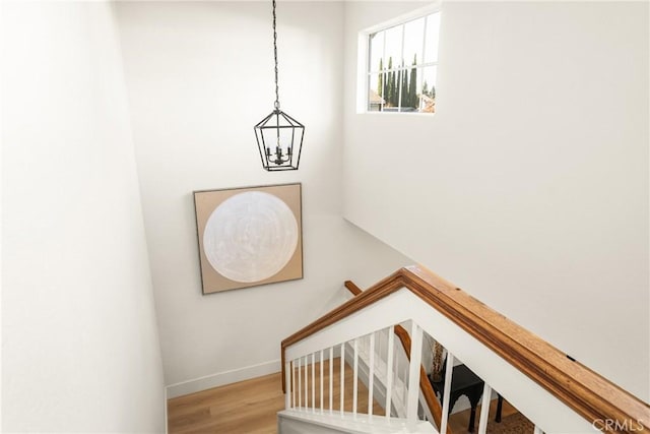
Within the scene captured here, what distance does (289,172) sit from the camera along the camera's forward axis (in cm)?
378

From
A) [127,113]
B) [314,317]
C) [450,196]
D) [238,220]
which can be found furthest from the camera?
[314,317]

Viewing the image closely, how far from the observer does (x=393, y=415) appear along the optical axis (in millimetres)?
3359

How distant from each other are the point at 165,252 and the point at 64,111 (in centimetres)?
241

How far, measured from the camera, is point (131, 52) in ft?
10.0

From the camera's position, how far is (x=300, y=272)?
13.6 ft

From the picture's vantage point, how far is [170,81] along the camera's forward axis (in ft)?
10.5

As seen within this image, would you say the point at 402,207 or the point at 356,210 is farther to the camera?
the point at 356,210

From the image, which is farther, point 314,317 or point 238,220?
point 314,317

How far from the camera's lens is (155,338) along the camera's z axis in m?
3.50

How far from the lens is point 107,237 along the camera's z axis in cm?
188

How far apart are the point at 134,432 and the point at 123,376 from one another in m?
0.38

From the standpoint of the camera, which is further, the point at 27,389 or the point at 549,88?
the point at 549,88

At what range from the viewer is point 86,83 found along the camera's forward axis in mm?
1772

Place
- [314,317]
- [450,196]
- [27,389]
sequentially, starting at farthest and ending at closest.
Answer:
1. [314,317]
2. [450,196]
3. [27,389]

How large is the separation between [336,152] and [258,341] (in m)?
2.17

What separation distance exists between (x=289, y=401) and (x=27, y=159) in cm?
285

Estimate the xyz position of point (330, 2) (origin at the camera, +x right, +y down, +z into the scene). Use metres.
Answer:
(0.05, -1.93, 3.53)

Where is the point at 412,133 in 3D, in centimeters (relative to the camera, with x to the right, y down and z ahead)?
(64, -60, 284)

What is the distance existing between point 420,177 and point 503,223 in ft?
2.61

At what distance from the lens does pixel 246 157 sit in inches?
141

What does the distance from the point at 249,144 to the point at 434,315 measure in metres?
2.89

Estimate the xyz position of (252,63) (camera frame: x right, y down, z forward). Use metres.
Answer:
(-0.63, -1.33, 3.40)
